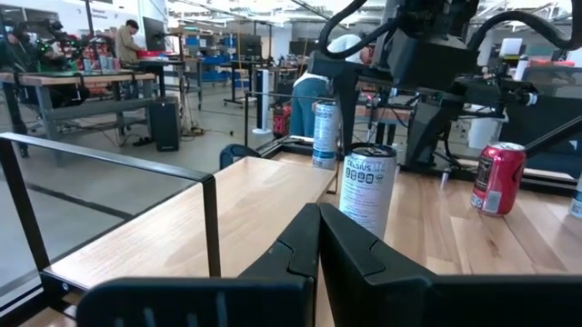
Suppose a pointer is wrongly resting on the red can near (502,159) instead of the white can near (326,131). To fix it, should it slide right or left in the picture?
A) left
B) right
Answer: A
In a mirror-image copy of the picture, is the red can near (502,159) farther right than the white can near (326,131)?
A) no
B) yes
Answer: A
